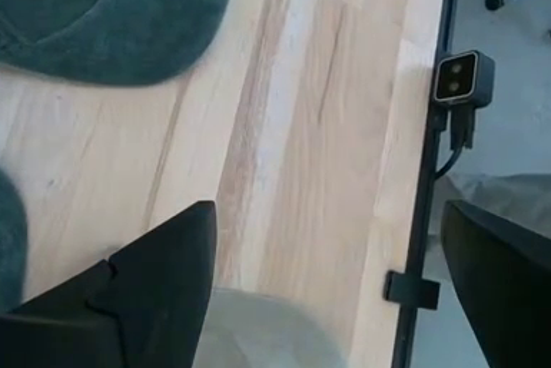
Q1. distance from fingertips to the tan hat? (in centimetres) Round it.
A1. About 23cm straight-line.

